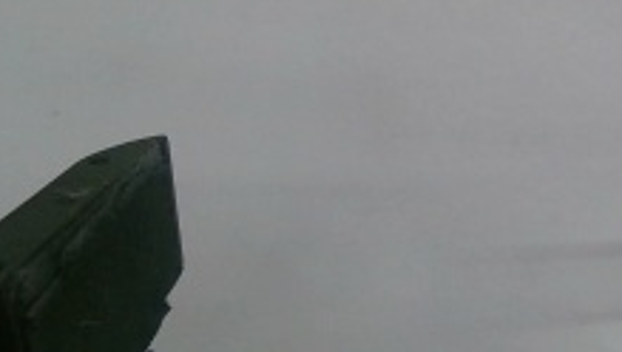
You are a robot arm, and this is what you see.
(1) depth of the point at <396, 26>
Options: 48.1 cm | 18.0 cm | 78.7 cm | 29.4 cm
Solution: 29.4 cm
(2) depth of the point at <521, 245>
Options: 10.5 cm | 21.5 cm | 5.2 cm
Solution: 21.5 cm
(3) depth of the point at <259, 293>
Options: 4.4 cm | 19.5 cm | 9.2 cm | 41.1 cm
Solution: 19.5 cm
(4) depth of the point at <401, 188>
Options: 49.0 cm | 10.6 cm | 22.8 cm
Solution: 22.8 cm
(5) depth of the point at <453, 342>
Options: 34.9 cm | 18.9 cm | 10.2 cm
Solution: 18.9 cm
